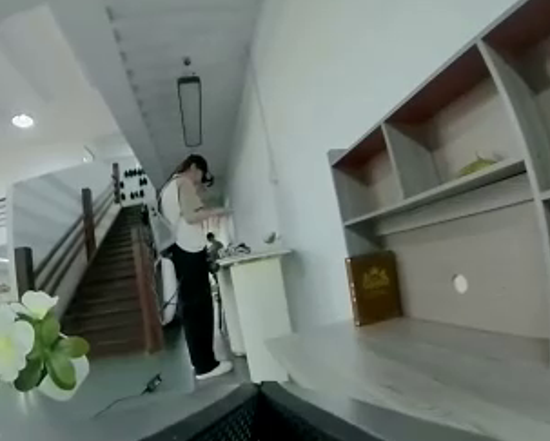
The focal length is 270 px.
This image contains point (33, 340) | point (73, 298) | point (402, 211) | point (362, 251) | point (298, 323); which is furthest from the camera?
point (73, 298)

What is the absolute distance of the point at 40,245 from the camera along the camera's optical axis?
109.11 inches

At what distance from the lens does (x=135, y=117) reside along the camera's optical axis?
2.746 metres

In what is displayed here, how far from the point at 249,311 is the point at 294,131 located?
1071mm

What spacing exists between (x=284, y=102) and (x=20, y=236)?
3134 millimetres

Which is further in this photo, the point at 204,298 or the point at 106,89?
the point at 106,89

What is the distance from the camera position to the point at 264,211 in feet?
8.290

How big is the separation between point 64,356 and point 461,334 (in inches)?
29.66

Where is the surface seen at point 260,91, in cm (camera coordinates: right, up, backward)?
(-11.2, 107.0, -218.6)

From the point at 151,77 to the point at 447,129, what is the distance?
2652 millimetres

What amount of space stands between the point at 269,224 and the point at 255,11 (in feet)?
5.802

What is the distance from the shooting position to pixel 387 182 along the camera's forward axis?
34.20 inches

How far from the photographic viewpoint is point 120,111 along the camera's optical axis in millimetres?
2515

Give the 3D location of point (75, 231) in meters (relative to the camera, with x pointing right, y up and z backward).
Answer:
(-3.155, -0.115, -3.734)

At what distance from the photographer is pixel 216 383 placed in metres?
1.505

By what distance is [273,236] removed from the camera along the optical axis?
2.152 meters

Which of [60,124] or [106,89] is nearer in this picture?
[106,89]

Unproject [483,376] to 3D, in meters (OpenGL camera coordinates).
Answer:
(0.349, -0.246, -0.349)

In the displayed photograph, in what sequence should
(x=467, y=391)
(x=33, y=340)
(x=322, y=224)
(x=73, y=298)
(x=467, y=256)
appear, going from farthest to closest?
(x=73, y=298) → (x=322, y=224) → (x=467, y=256) → (x=467, y=391) → (x=33, y=340)

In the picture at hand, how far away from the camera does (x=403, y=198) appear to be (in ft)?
2.052

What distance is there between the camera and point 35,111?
2977mm

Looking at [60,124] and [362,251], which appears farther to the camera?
[60,124]

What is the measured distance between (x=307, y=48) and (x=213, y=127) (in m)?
2.472
